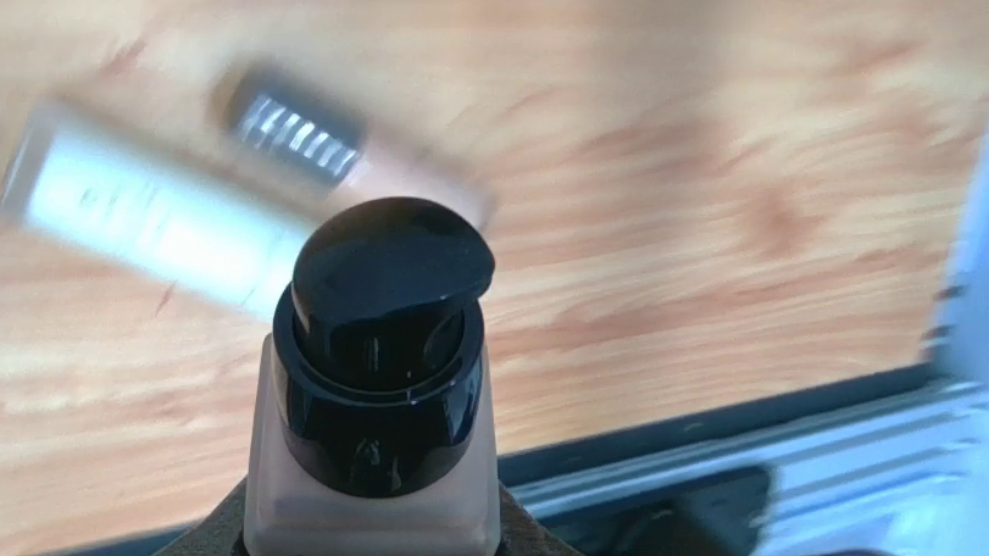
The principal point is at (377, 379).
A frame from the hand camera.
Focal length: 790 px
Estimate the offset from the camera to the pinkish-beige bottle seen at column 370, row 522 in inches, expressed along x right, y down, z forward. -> (0.0, 0.7, 3.6)
